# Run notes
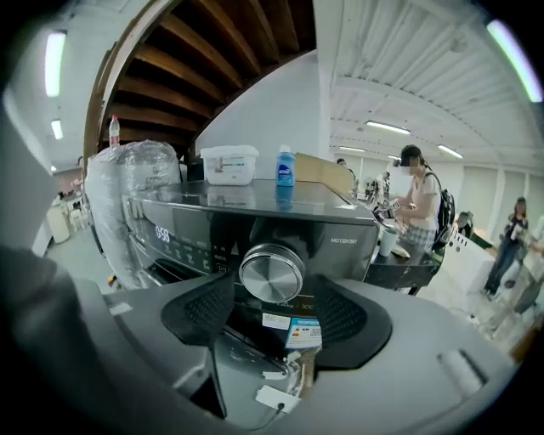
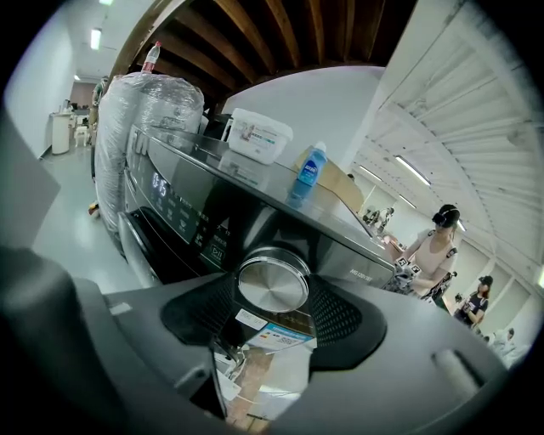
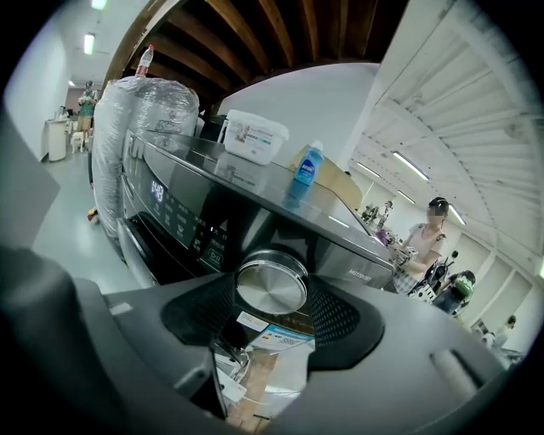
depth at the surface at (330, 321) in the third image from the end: 62 millimeters
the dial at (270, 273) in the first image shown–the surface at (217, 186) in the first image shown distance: 294 millimeters
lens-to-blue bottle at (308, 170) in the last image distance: 310 millimeters
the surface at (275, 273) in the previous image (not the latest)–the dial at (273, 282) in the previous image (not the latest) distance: 10 millimeters
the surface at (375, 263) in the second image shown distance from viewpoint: 88 millimeters
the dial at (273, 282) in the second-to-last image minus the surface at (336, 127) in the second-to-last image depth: -1088 millimeters
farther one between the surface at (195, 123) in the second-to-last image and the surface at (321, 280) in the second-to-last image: the surface at (195, 123) in the second-to-last image
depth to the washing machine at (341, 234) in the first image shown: 108 millimeters
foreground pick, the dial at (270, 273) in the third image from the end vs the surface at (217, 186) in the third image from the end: the dial at (270, 273) in the third image from the end
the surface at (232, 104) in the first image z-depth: 1327 millimeters
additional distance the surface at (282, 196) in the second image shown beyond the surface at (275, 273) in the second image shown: 29 millimeters
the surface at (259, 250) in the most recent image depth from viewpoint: 106 millimeters
